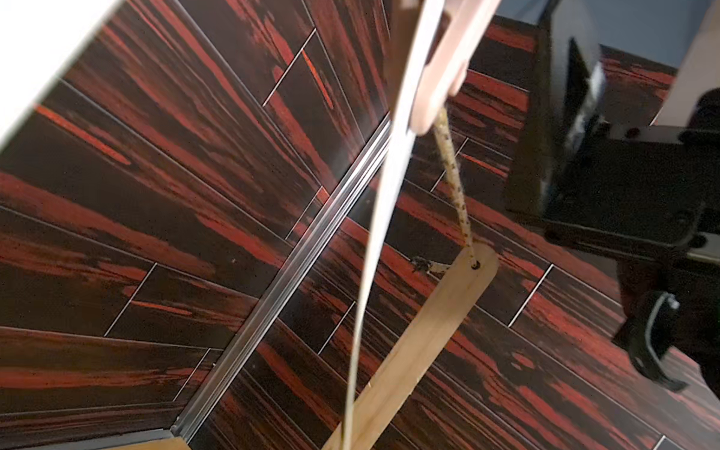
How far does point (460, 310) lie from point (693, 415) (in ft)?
1.535

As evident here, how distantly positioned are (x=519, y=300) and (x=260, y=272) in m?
0.410

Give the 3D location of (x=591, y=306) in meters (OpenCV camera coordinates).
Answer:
(0.325, 0.113, 0.594)

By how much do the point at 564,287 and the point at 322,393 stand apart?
40.4cm

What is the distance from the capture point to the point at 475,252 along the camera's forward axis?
0.281 meters

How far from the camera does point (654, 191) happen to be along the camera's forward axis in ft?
0.597

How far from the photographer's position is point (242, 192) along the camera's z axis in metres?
0.540

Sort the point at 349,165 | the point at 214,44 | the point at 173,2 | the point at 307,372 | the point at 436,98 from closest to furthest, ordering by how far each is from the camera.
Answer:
the point at 436,98
the point at 173,2
the point at 214,44
the point at 307,372
the point at 349,165

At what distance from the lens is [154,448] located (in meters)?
0.568

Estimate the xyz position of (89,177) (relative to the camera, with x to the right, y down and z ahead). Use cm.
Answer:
(-25.2, -4.0, 36.2)

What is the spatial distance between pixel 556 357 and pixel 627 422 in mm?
110

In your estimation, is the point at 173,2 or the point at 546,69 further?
the point at 173,2

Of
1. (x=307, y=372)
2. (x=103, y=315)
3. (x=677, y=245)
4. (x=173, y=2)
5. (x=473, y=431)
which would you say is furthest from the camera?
(x=307, y=372)

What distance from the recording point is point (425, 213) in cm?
70.0

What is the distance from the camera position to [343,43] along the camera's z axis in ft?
1.848

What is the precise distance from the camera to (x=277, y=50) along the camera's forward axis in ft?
1.564

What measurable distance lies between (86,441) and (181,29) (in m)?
0.516

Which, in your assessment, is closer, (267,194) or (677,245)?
(677,245)

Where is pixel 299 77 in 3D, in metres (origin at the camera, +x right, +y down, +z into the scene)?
(-0.077, -0.169, 0.526)

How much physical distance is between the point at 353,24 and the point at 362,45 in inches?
1.41

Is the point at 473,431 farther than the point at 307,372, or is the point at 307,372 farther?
the point at 307,372

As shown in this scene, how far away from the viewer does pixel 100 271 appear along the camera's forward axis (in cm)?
41.6

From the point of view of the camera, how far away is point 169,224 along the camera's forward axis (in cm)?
46.4
